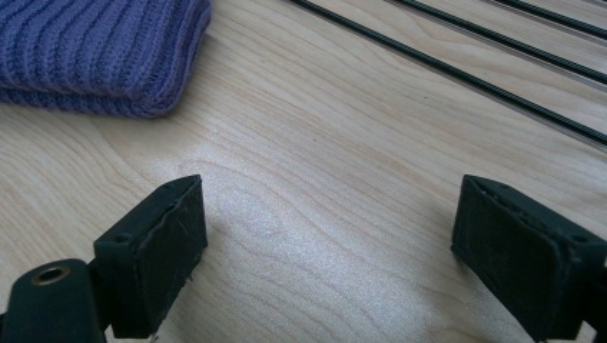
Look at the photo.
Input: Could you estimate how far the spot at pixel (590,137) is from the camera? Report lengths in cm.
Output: around 12.0 centimeters
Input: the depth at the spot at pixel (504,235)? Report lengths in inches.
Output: around 2.6 inches
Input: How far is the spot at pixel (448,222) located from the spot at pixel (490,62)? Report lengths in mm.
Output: around 83 millimeters
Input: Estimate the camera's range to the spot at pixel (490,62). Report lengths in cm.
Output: around 14.0 centimeters
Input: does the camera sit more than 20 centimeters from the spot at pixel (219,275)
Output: no
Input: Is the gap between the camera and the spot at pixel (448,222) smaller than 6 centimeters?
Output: no
